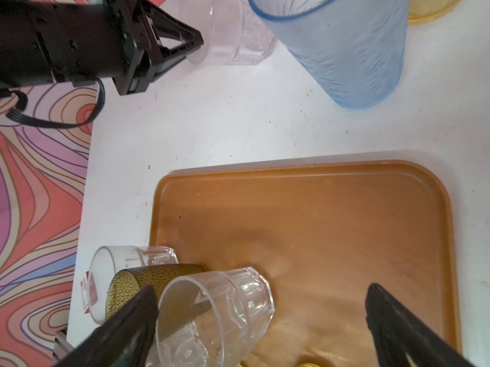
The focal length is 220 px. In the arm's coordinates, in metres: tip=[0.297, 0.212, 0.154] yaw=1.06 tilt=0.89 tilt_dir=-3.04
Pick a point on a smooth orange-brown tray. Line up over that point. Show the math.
Smooth orange-brown tray: at (334, 228)
Going straight down, the gripper lands at: (339, 257)
Gap right in the picture ≈ -0.002 m
Gap up in the picture ≈ 0.024 m
Picture right, in the arm's axes = (cos(yaw), sin(yaw)) = (cos(1.06), sin(1.06)) = (0.489, 0.872)
Picture up, in the arm's axes = (-sin(yaw), cos(yaw)) = (-0.872, 0.489)
Move = gap right × picture right + gap up × picture up = -0.002 × (0.489, 0.872) + 0.024 × (-0.872, 0.489) = (-0.022, 0.010) m
Target = tip + move = (0.297, 0.212) + (-0.022, 0.010) = (0.275, 0.222) m
Length of the move = √((-0.022)² + 0.010²) = 0.024 m
Lined up to begin with (within 0.02 m)? 0.024 ≥ 0.02, so no
